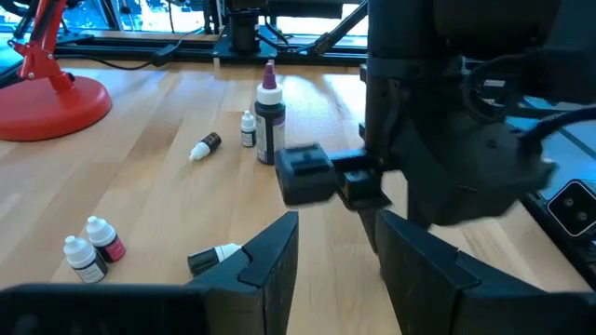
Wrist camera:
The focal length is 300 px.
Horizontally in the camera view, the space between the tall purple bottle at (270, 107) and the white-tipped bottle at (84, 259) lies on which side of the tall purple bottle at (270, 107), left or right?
Left.
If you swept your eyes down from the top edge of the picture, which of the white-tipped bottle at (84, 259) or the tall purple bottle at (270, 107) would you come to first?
The tall purple bottle.
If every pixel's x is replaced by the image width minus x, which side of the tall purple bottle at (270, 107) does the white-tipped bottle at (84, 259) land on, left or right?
Right.
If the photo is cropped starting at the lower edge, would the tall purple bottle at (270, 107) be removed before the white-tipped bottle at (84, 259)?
No.
